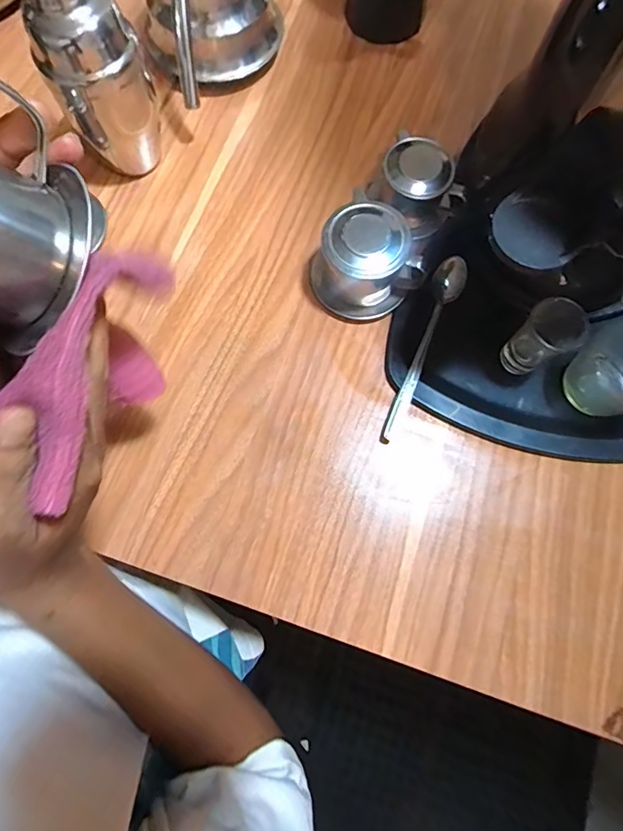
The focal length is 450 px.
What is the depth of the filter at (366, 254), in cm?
39.8
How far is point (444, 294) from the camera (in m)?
0.384
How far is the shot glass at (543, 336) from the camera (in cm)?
38.4
